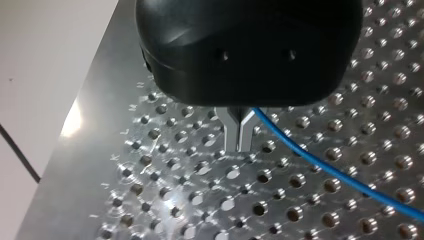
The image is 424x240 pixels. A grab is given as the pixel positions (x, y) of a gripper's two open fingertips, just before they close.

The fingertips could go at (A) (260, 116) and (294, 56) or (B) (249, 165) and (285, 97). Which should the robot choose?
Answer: B

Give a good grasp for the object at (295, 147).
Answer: [[258, 95], [288, 160]]

